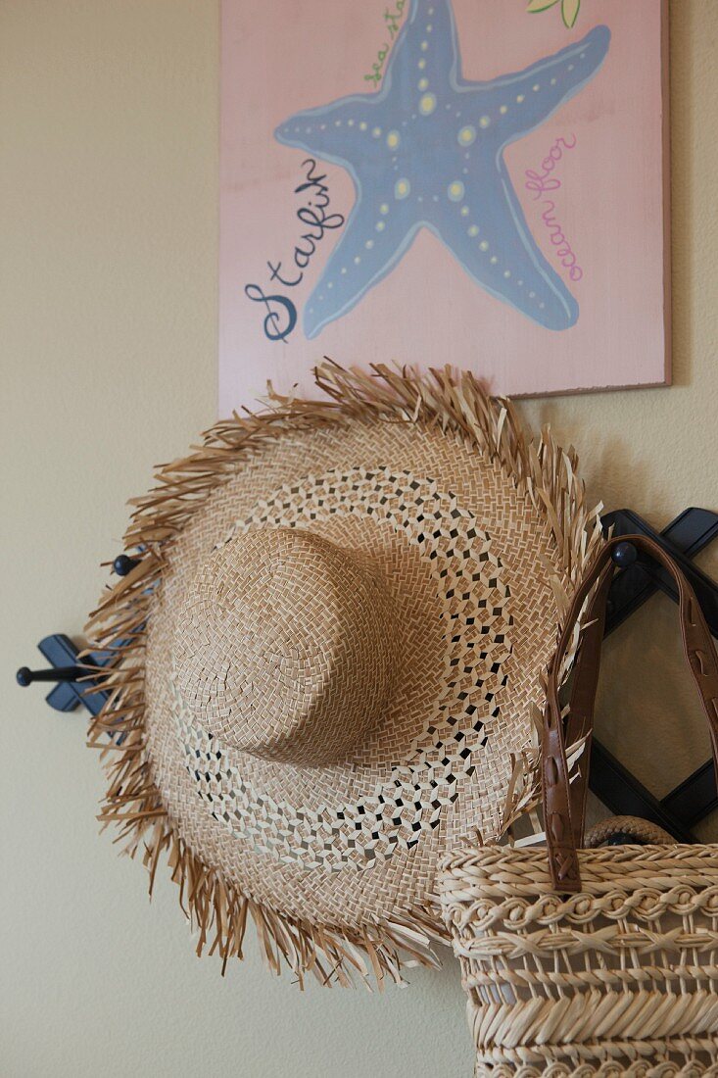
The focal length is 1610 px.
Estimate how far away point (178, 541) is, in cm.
140.4
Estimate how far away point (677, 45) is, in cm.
124.9
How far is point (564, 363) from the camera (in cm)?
127.0
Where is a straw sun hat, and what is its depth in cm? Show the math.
Pixel: (334, 661)
Opposite edges: (226, 959), (438, 373)
Size in the image = sqrt((438 - 226)^2 + (959 - 373)^2) = 623 px
Actual size: about 47.9 cm
Distance = focal length * actual size / size in the image = 1610 * 47.9 / 623 = 123.8 cm
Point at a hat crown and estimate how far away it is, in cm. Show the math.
Pixel: (285, 647)
Opposite edges: (263, 528), (309, 763)
Size in the image = sqrt((309 - 263)^2 + (763 - 528)^2) = 239 px
Actual size: about 17.3 cm
Distance = focal length * actual size / size in the image = 1610 * 17.3 / 239 = 116.5 cm
